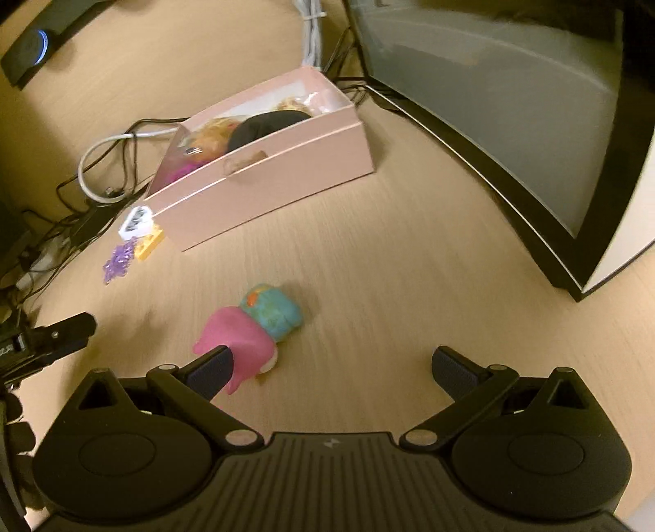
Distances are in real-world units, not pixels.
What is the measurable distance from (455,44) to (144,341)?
32.9 centimetres

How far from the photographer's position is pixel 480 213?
20.4 cm

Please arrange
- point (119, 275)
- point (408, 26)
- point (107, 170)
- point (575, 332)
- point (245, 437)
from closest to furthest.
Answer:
point (245, 437), point (575, 332), point (408, 26), point (119, 275), point (107, 170)

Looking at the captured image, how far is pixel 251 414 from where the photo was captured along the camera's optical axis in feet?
0.54

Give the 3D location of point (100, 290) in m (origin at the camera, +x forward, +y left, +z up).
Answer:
(0.294, 0.275, -0.014)

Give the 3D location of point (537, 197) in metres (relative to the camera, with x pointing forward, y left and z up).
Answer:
(0.144, -0.121, 0.048)

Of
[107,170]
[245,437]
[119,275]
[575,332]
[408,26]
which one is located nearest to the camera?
[245,437]

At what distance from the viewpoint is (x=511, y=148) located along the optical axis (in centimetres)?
15.0

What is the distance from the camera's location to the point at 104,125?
339 millimetres

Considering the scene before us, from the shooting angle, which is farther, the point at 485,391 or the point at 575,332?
the point at 575,332

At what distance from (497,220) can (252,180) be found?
0.634 ft

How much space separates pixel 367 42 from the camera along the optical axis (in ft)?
0.91

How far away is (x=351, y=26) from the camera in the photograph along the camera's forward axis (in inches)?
10.91

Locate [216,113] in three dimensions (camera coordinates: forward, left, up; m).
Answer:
(0.342, 0.148, 0.217)

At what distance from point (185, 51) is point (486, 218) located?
43.0 cm

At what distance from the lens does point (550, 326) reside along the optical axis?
0.472ft

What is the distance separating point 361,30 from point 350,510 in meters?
0.41

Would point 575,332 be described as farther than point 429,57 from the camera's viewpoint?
No

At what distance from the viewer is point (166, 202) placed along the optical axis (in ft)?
0.76

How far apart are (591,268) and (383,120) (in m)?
0.28

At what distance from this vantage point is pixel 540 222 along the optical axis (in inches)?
5.84

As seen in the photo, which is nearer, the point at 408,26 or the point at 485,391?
the point at 485,391

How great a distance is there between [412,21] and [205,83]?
31.2 cm
